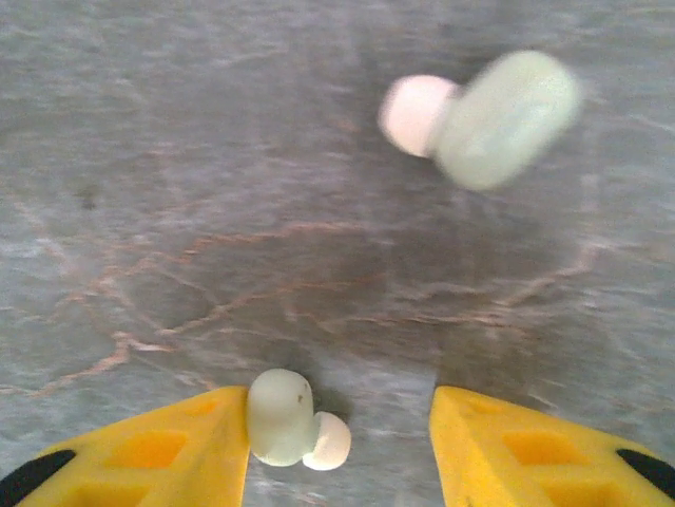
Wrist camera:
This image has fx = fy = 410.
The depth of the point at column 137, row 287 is 3.8 in.
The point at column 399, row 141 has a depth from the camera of 2.6 in.
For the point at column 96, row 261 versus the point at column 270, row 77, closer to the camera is the point at column 270, row 77.
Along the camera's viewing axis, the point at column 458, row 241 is 3.1 in out.
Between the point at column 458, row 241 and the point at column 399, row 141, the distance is 0.9 in.
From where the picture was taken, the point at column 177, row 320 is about 3.8 in away.
